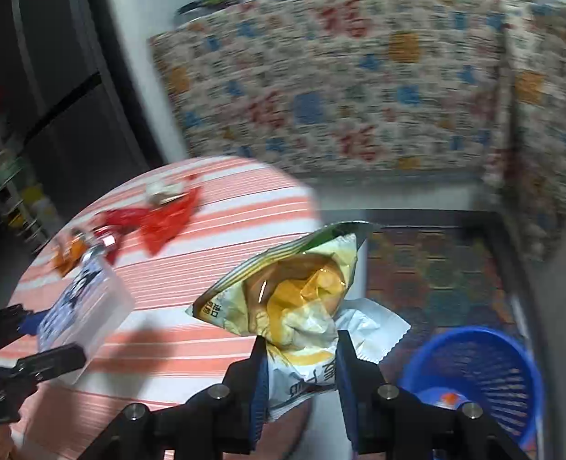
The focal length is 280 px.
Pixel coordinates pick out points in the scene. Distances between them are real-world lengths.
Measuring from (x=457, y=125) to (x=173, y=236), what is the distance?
29.42 inches

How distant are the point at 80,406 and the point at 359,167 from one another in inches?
32.83

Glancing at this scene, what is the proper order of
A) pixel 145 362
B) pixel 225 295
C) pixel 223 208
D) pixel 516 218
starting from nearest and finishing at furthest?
pixel 225 295 → pixel 145 362 → pixel 223 208 → pixel 516 218

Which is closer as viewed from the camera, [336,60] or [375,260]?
[336,60]

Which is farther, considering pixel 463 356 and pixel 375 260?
pixel 375 260

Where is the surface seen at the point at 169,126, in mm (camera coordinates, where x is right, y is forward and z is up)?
(-364, 809, 336)

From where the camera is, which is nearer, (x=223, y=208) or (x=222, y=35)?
(x=223, y=208)

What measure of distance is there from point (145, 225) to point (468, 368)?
25.03 inches

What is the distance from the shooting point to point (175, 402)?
19.4 centimetres

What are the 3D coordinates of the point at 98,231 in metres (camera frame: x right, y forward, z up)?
(-0.287, 0.370, 0.006)

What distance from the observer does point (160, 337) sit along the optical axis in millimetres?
251

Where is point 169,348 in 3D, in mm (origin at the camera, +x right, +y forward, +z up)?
(-112, 239, -111)

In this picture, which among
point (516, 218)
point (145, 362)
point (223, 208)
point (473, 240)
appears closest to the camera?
point (145, 362)

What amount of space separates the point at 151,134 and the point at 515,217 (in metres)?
1.12

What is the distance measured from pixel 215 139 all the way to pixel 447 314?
85.5cm

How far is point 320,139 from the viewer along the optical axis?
768mm

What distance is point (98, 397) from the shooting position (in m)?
0.20

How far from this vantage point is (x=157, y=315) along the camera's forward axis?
0.28 meters

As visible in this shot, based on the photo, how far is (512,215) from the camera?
62.0 cm

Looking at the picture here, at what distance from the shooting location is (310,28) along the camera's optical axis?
0.56m

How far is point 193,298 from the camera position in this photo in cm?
28.3

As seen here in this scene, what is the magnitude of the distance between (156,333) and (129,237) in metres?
0.22

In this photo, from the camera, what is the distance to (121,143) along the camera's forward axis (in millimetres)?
825
